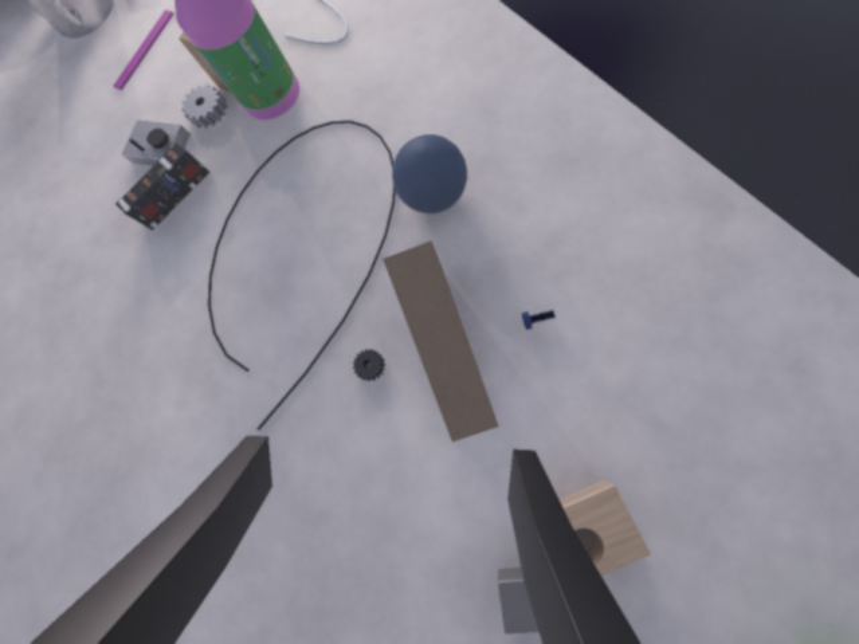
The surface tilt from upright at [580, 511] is 90°.
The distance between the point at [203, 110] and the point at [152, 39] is 16.5 centimetres.
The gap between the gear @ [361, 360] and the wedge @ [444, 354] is 3.4 centimetres.
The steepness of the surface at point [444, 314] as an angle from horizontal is 25°.
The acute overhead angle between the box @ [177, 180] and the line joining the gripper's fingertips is 50°.
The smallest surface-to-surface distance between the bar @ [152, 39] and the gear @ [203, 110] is 11.1 centimetres.
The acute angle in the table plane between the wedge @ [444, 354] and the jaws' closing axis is 69°.
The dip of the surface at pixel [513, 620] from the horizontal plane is 0°.
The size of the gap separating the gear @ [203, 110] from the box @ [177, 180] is 4.5 centimetres.
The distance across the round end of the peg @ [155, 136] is 2.2 centimetres.
